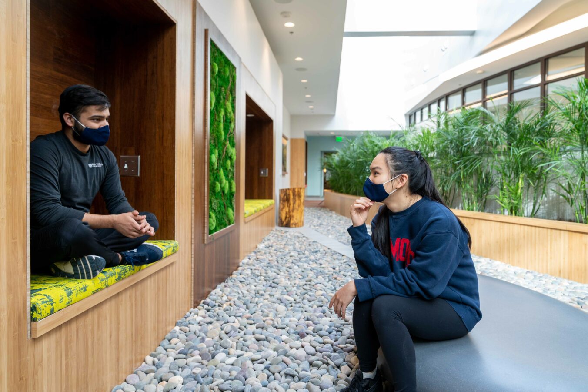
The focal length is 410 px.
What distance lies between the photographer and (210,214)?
3227 mm

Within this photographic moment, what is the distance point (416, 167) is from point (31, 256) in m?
1.57

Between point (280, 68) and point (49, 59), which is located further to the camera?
point (280, 68)

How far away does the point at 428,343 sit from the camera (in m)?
1.55

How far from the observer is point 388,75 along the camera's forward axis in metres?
15.9

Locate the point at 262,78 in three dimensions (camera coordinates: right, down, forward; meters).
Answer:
(-0.48, -1.78, 6.18)

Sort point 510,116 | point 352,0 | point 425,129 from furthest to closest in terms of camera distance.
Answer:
1. point 352,0
2. point 425,129
3. point 510,116

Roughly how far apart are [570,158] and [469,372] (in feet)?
12.5

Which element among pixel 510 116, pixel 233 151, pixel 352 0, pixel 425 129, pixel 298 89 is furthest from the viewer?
pixel 298 89

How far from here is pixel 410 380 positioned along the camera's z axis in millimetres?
1408

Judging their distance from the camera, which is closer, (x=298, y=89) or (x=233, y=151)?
(x=233, y=151)

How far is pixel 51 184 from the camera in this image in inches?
66.2

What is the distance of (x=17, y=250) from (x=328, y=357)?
5.00 ft

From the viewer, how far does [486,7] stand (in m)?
8.55

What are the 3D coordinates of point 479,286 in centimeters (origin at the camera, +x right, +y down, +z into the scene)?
(105, 51, 232)

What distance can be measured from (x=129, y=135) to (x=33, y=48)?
666mm

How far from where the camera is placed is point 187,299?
2.82 metres

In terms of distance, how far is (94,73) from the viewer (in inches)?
104

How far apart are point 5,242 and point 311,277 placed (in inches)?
115

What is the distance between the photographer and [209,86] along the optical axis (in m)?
3.14

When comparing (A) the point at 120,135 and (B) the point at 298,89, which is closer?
(A) the point at 120,135

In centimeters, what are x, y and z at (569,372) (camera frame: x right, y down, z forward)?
(88, 56, 130)

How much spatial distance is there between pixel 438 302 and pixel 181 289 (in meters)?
1.72
